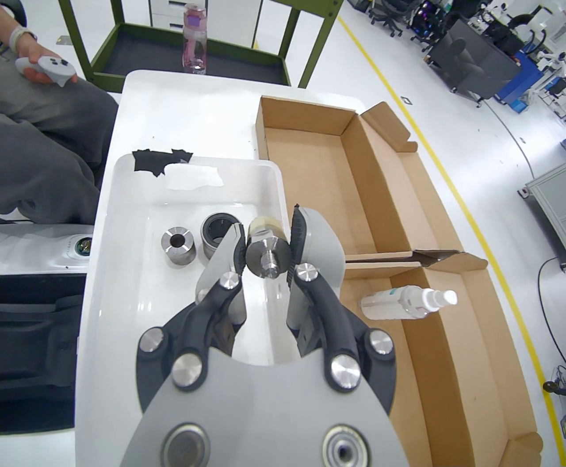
Q: Is the width of the spray bottle smaller than 30mm?
A: No
B: Yes
A: A
Q: Which horizontal direction in the frame leads the spray bottle to the steel cylinder?
A: right
B: left
A: B
Q: To reach the spray bottle, does the white tray seen at [106, 273] need to go left or right, judging by the image?
A: right
B: left
A: A
